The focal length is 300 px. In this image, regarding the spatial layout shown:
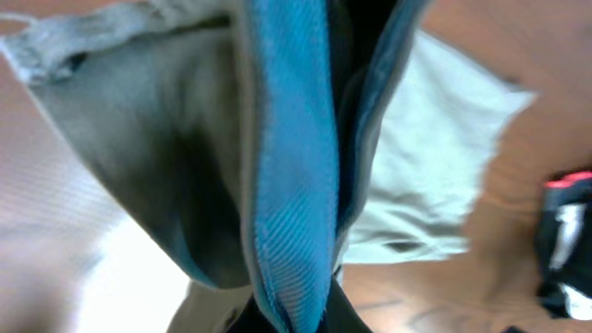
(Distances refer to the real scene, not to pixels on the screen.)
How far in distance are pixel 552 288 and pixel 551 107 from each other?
0.318 m

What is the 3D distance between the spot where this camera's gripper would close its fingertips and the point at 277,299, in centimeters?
2.9

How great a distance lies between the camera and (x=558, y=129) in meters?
0.434

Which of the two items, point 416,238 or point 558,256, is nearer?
point 416,238

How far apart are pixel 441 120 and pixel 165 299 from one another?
38.8 cm

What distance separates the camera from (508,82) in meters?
0.383

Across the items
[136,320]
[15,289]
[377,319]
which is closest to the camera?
[15,289]

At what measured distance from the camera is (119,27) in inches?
9.60

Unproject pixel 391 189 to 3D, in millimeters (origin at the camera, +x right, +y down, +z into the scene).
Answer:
(120, 28, 388)

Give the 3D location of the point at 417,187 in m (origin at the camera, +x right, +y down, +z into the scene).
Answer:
(0.157, 0.026, 0.395)

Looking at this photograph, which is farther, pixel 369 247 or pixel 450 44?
pixel 369 247

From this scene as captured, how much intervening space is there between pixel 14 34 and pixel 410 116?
380mm

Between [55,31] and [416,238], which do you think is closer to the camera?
[55,31]

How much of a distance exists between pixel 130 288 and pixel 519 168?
52.9 centimetres

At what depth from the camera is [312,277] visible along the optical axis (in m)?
0.073

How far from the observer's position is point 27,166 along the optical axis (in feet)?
0.838

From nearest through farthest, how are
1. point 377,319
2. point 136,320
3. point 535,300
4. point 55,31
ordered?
1. point 55,31
2. point 136,320
3. point 377,319
4. point 535,300

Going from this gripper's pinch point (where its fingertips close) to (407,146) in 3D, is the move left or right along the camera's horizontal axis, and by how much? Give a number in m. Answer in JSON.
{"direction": "right", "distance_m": 0.136}

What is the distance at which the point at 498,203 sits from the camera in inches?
17.42

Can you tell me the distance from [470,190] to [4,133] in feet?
1.695

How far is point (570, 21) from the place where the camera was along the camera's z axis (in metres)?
0.383

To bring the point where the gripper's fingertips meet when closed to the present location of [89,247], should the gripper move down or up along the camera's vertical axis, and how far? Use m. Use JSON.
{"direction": "down", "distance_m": 0.044}

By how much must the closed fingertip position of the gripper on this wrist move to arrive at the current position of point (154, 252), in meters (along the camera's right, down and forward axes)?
(-0.148, 0.054, 0.215)

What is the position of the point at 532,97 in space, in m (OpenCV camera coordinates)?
(0.316, -0.094, 0.402)

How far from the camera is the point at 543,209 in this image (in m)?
0.463

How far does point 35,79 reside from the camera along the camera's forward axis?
0.240m

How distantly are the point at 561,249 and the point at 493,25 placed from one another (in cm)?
37.2
